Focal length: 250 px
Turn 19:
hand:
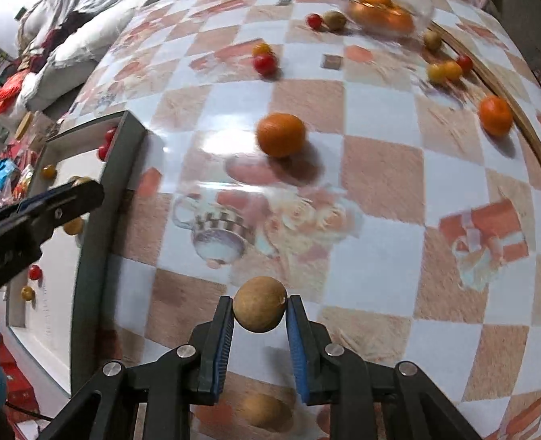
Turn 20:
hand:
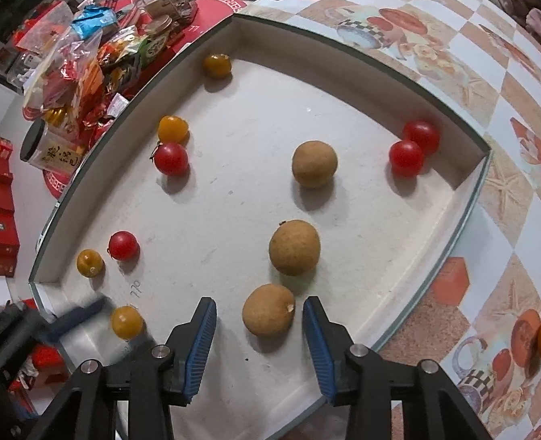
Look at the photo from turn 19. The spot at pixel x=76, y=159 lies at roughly 25.3 cm from the camera.
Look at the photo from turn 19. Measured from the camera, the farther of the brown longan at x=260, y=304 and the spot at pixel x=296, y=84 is the spot at pixel x=296, y=84.
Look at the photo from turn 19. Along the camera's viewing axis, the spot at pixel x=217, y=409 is 14.2 cm out.
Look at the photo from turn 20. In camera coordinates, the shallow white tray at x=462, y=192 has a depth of 11.2 cm.
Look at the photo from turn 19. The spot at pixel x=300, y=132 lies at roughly 16.3 cm from the camera.
